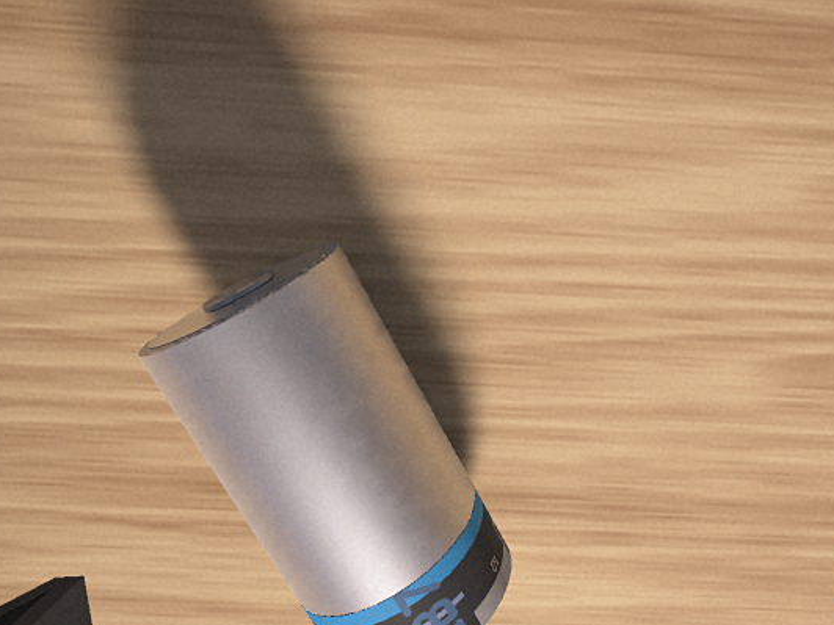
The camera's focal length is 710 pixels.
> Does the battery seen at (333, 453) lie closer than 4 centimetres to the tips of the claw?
yes
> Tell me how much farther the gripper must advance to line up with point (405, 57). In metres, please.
Looks like 0.048 metres.
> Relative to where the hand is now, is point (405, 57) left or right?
Looks like left.
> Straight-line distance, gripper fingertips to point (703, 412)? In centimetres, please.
6.6 centimetres from the fingertips.
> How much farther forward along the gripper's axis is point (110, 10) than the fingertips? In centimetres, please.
4.8 centimetres.
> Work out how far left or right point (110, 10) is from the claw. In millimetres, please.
57 millimetres left to line up with point (110, 10).
